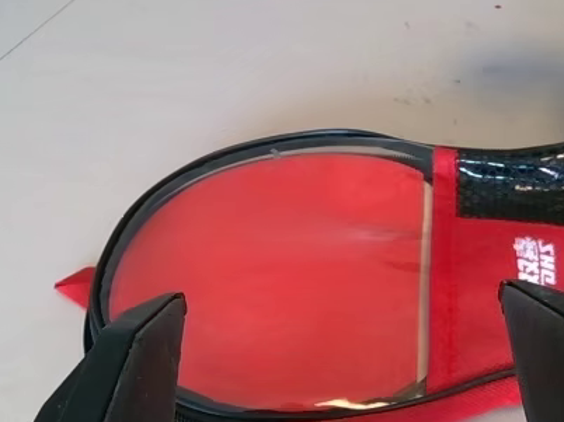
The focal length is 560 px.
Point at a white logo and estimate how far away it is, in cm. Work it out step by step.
Position in the image: (535, 255)
Opposite edges: (517, 260), (554, 260)
Size in pixels = 554 - 517 = 37 px
Real size ≈ 1.4 cm
Distance = focal length * real size / size in pixels = 560 * 1.4 / 37 = 21.2 cm
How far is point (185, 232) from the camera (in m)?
0.276
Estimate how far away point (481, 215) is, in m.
0.250
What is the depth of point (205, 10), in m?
0.484
